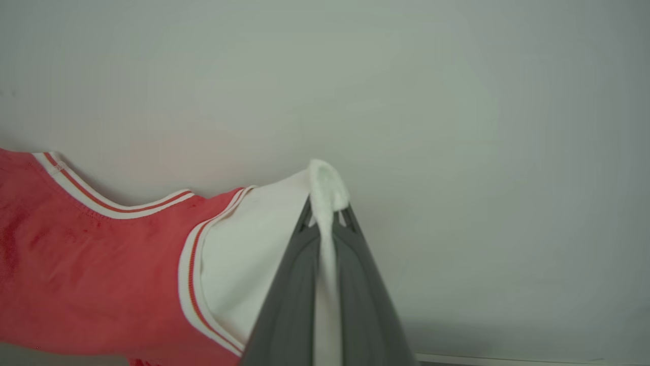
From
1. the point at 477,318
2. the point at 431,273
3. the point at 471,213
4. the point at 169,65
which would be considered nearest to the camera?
the point at 169,65

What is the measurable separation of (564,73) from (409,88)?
0.105m

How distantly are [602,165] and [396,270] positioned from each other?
7.82 inches

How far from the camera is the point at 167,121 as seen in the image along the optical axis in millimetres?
187

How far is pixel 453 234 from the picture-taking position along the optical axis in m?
0.232

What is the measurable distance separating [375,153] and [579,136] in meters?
0.156

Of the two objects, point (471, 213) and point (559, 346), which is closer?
point (471, 213)

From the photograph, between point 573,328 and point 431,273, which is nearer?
point 431,273

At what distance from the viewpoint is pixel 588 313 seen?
313 millimetres

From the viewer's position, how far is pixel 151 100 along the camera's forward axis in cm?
18.0

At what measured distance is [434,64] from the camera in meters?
0.169

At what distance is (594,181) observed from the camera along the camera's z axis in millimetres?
192

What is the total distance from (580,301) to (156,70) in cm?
51.4

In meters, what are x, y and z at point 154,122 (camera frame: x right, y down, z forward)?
(-0.131, -0.045, 0.188)

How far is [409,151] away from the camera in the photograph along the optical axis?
193 millimetres

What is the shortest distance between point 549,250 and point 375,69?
24.8cm

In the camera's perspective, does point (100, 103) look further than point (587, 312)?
No

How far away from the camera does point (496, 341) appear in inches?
14.76

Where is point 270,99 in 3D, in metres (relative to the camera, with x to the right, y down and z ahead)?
(-0.039, -0.060, 0.181)

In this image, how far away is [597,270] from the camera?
253mm

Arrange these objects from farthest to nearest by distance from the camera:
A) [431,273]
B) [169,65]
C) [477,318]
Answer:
1. [477,318]
2. [431,273]
3. [169,65]

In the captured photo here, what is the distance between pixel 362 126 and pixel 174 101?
0.140 m

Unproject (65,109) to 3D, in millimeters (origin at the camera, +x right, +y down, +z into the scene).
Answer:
(-203, -56, 184)
